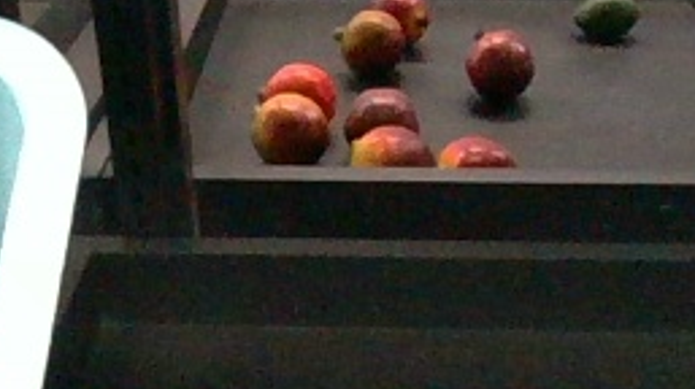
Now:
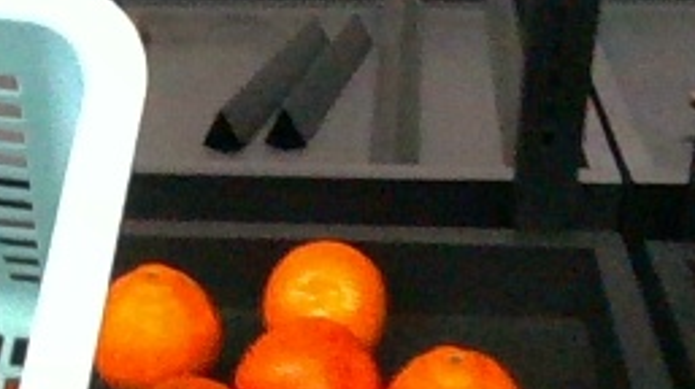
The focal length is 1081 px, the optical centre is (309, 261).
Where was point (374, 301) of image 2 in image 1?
hidden
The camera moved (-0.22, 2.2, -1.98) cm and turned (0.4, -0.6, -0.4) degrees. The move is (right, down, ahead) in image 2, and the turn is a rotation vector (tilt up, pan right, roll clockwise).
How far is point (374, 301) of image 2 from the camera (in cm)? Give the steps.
Match in image 1: hidden, so can't triangulate
Depth by eye ≈ 82.2 cm
